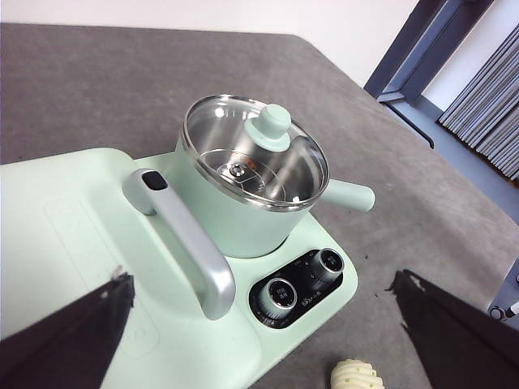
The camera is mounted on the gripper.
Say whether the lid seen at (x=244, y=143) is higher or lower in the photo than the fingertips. Higher.
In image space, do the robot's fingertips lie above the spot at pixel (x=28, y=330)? Yes.
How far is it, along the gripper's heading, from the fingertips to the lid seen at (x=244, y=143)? Approx. 25.4 centimetres.
